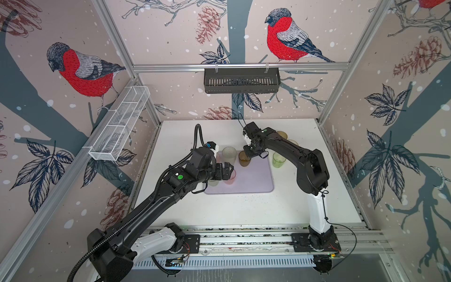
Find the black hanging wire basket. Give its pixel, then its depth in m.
(215, 81), 0.947 m
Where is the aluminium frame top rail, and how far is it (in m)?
(135, 65), 0.937 m
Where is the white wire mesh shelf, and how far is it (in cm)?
(108, 145), 71.0 cm
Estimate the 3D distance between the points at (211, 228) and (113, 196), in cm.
49.2
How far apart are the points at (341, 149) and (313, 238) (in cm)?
61.6
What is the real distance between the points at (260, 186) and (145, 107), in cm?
87.8
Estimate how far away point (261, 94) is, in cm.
112.0
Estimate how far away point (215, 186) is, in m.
0.914
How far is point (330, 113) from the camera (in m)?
1.173
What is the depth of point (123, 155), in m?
0.894
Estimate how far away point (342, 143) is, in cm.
102.1
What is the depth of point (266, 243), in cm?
75.6
